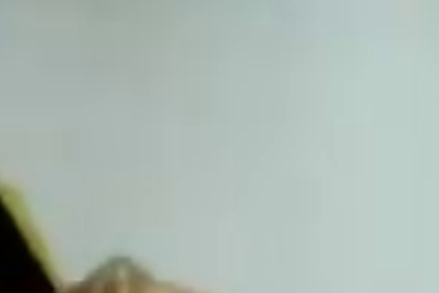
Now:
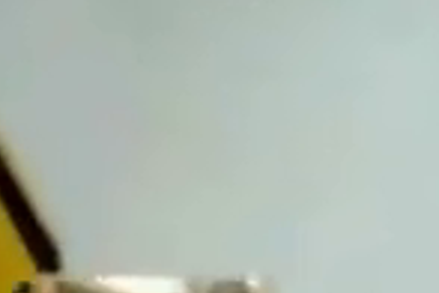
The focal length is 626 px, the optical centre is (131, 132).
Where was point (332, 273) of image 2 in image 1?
[326, 255]
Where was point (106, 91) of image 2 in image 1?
[102, 142]
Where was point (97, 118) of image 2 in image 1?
[98, 165]
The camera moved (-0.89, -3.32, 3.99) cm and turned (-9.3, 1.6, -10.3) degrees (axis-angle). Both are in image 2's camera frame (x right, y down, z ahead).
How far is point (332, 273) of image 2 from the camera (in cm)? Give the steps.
In image 1: (326, 255)
Lens distortion: too large to triangulate
Depth ≈ 24.8 cm
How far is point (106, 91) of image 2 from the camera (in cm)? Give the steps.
In image 1: (102, 142)
Lens distortion: small
Corrected for the turn = (102, 142) rotated by (9.3, -1.6, 10.3) degrees = (92, 33)
Parallax in y = 33 - 91 = -58 px
Pixels from centre = 33 - 132 = -99 px
Depth = (focal length · move down - pixels from centre · move ahead) / parallax = (626 · (-3.32) - (-99) · 3.99) / (-58) = (-2078.32 - (-395.01)) / (-58) = -1683.31 / (-58) = 29.0 cm
